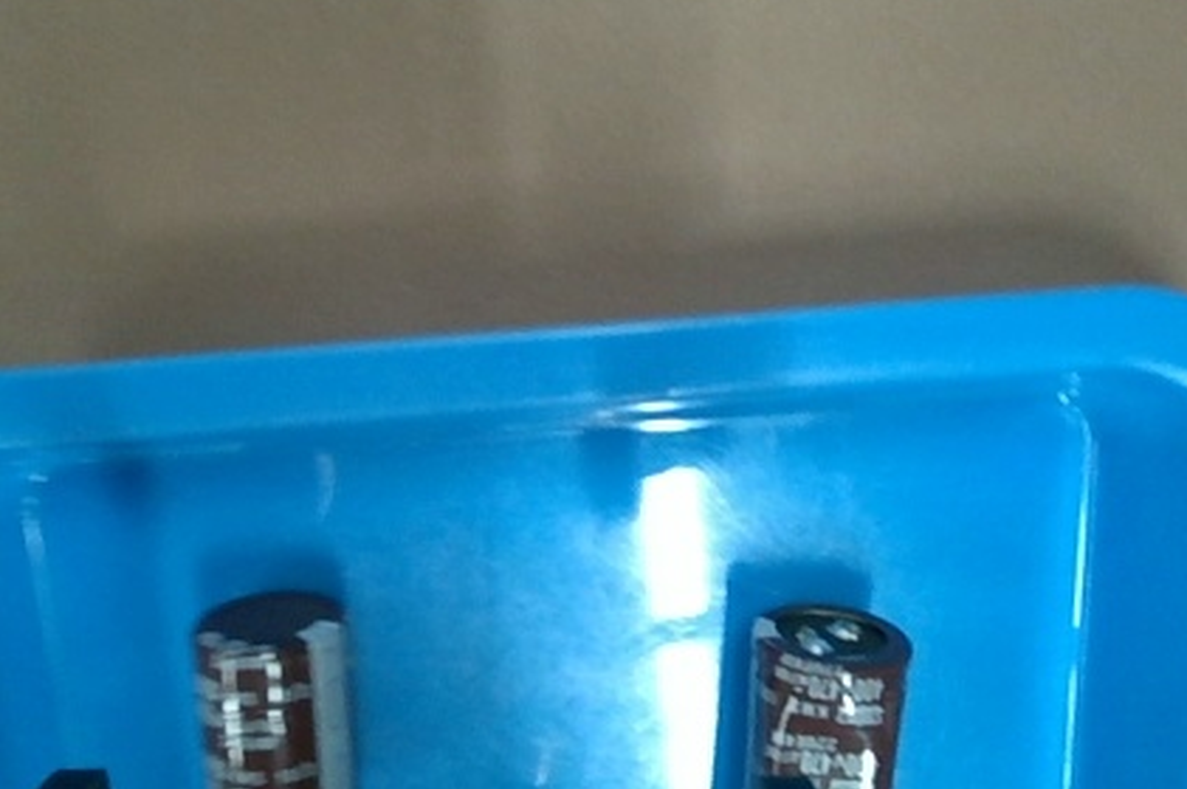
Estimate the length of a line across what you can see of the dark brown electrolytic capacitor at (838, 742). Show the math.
Real size ≈ 2.5 cm
Endpoints: (757, 732), (894, 750)
Size in the image = √((894 − 757)² + (750 − 732)²) = 138 px
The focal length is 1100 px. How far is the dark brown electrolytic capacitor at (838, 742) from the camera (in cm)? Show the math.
Depth = focal length × real size ÷ size in the image = 1100 × 2.5 ÷ 138 = 19.9 cm
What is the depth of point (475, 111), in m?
0.205
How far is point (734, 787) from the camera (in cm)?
23.6
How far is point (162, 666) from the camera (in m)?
0.230
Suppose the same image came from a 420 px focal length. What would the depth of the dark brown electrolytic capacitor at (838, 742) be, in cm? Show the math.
Depth = focal length × real size ÷ size in the image = 420 × 2.5 ÷ 138 = 7.6 cm
